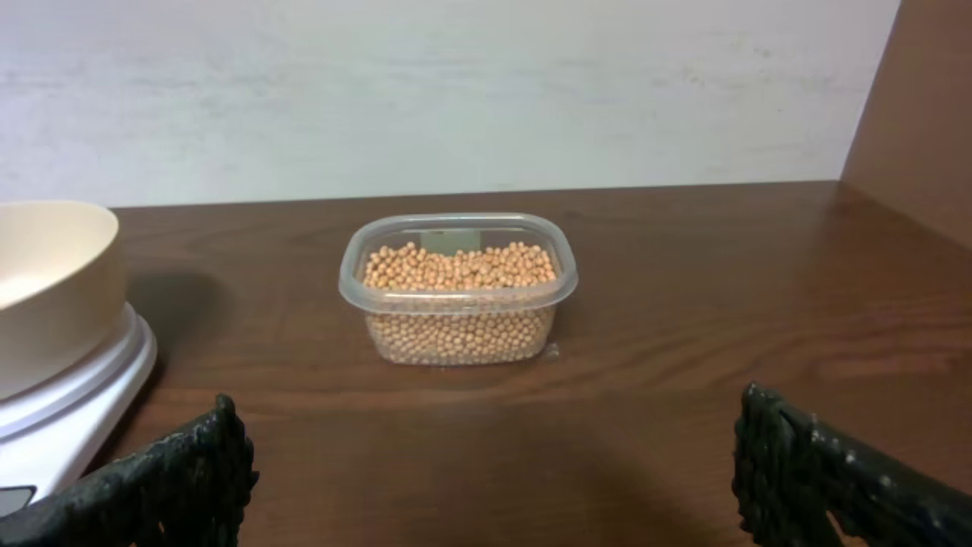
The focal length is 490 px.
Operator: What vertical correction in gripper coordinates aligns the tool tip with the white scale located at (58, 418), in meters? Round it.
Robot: Down: 0.12 meters
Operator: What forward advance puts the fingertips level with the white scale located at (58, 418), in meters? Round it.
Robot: Roughly 0.15 meters
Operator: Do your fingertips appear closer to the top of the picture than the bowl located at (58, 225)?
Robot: No
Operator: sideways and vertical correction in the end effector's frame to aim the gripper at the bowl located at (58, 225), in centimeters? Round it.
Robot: Left: 30 centimeters, down: 4 centimeters
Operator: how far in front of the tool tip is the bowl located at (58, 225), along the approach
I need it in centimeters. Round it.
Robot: Roughly 25 centimeters
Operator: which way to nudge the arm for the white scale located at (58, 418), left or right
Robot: Left
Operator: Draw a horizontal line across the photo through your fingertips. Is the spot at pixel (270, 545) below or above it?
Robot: Below
